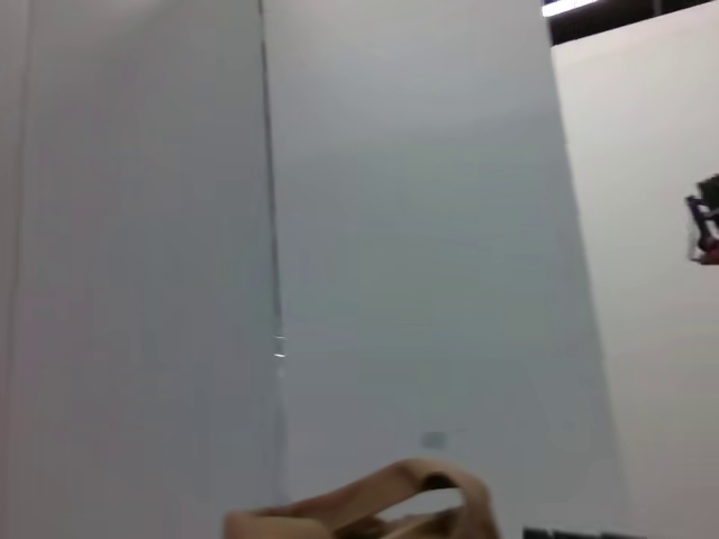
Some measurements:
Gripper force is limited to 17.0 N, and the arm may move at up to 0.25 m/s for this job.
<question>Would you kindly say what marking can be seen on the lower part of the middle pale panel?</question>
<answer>A small grey smudge</answer>
<question>How far is the grey wall at (392, 224) from where the picture was taken? In mm, please.</question>
<answer>945 mm.</answer>
<question>how far away is the surface at (274, 370) from the camera in this shot
In mm, please.</question>
<answer>947 mm.</answer>
<question>From the camera's point of view, is the surface at (518, 396) more than 500 mm away? True or false?</question>
<answer>True.</answer>
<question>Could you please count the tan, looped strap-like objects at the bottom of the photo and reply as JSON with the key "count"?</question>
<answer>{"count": 1}</answer>
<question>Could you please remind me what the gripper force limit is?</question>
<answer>The gripper force is limited to 17.0 N.</answer>
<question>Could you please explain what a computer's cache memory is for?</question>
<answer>Cache memory keeps frequently used data close to the processor so it can be reached faster.</answer>
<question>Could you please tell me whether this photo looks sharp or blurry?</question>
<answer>Blurry and soft</answer>
